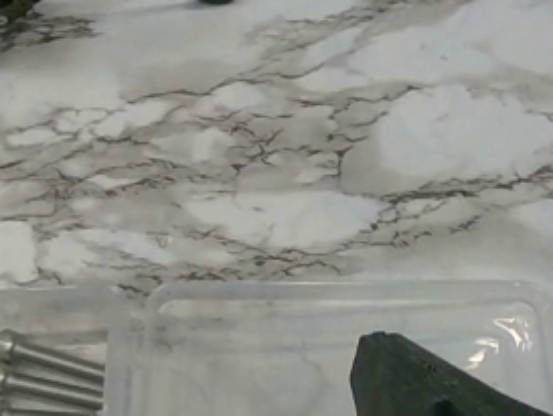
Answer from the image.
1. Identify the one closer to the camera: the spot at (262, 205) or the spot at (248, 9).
The spot at (262, 205).
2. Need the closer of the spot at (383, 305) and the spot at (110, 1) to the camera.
The spot at (383, 305).
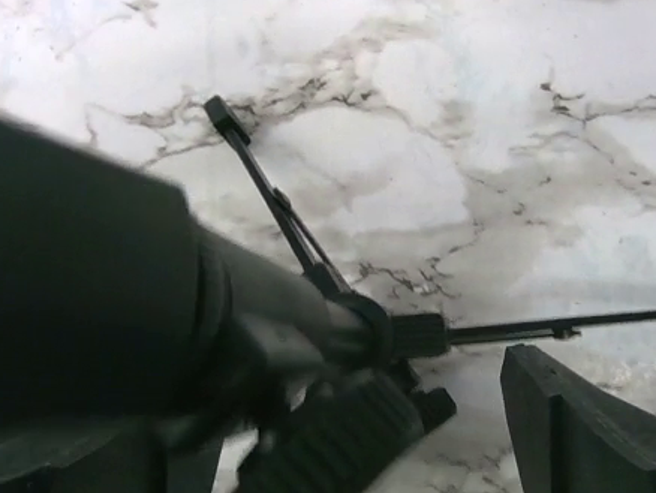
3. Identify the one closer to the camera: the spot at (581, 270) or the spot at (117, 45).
The spot at (581, 270).
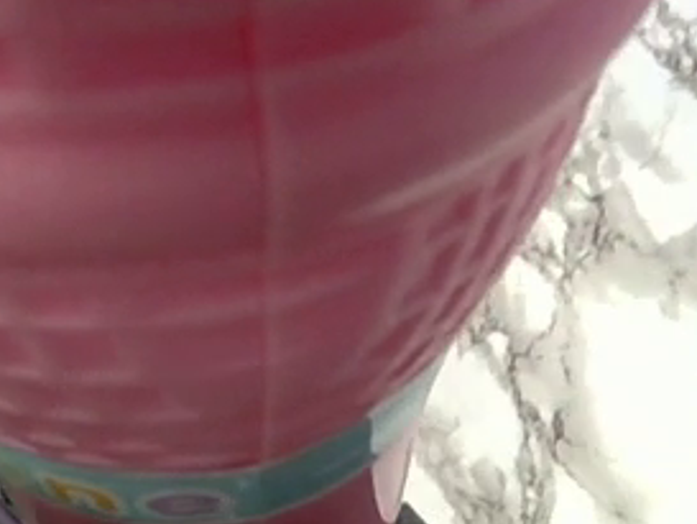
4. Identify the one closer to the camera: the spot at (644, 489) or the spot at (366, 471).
The spot at (366, 471).
